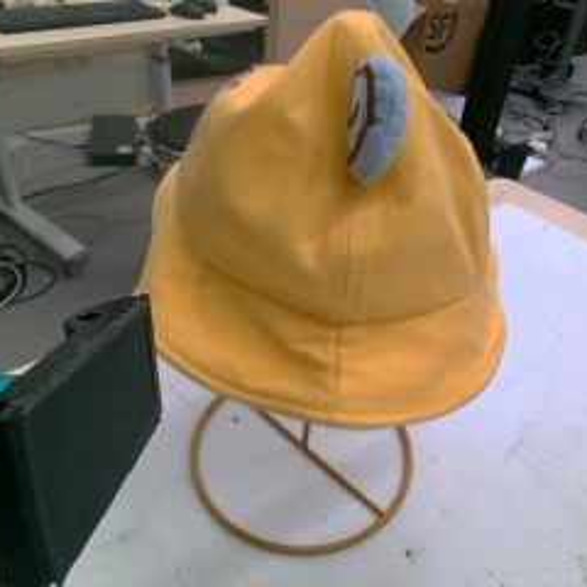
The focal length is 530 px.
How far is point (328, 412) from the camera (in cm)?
19.5
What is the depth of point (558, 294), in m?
0.582
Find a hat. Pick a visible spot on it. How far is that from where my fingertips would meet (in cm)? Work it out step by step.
Where the fingertips would meet: pixel (382, 328), depth ≈ 11.4 cm
Hat: pixel (333, 231), depth ≈ 19.6 cm
Forward = object depth - fingertip depth = 19.6 - 11.4 = 8.2 cm
Right of the fingertips ≈ -1.1 cm
Down from the fingertips ≈ -3.0 cm
Total distance = √(forward² + right² + down²) = √(8.2² + (-1.1)² + (-3.0)²) = 8.8 cm
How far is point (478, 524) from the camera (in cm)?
35.5
